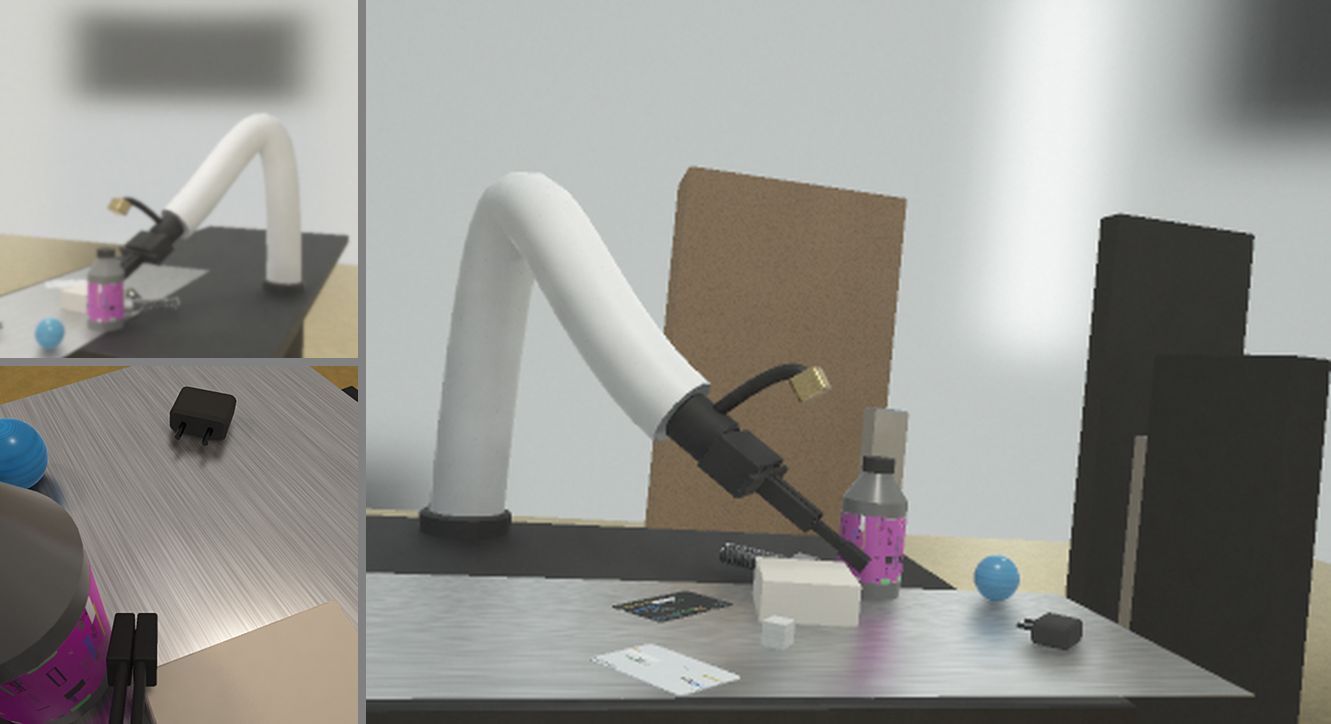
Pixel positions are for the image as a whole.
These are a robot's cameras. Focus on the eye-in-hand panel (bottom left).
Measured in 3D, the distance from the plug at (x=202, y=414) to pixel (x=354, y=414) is 12.1 cm.
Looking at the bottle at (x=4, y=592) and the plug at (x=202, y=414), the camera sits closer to the bottle.
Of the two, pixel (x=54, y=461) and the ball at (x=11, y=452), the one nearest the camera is the ball at (x=11, y=452).
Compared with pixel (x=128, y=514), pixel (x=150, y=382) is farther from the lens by 7.6 cm.
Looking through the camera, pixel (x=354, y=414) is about 28.1 cm away.
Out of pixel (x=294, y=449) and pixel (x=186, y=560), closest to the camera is pixel (x=186, y=560).
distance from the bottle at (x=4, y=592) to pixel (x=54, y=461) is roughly 18.1 cm
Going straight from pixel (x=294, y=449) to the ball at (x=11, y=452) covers 18.3 cm.
